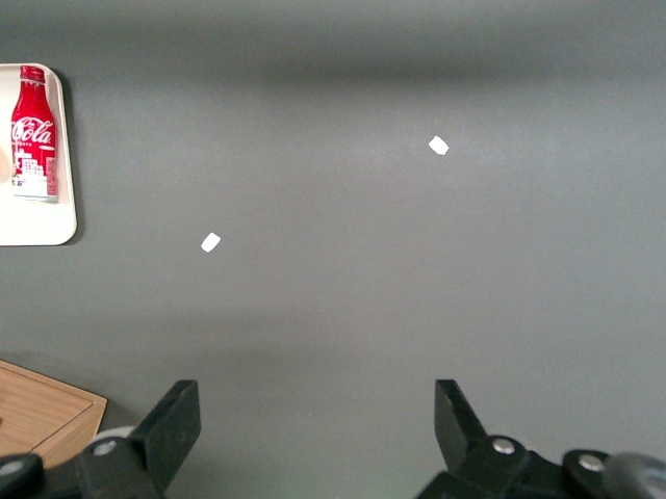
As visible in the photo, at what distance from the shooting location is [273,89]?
559 mm

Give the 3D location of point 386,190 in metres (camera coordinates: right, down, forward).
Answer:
(0.066, -0.078, 0.581)

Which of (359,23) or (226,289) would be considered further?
(226,289)

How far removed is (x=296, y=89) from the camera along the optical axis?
1.836 ft

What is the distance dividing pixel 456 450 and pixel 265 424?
1.907ft

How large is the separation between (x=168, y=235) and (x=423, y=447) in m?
0.504

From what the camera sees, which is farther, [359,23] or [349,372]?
[349,372]

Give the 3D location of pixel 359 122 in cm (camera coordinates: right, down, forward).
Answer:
(2.8, -17.1, 56.7)

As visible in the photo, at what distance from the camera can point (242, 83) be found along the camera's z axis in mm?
557

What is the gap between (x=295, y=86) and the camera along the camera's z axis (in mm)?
559

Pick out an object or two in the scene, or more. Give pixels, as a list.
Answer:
- cream tray [42,227]

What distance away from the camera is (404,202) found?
1.915 ft

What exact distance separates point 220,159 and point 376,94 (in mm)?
232

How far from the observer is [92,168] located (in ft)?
1.880

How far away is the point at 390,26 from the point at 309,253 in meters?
0.324

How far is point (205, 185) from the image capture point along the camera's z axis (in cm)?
57.7

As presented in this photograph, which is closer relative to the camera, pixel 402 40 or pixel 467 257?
pixel 402 40

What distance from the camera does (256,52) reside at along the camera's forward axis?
552 millimetres
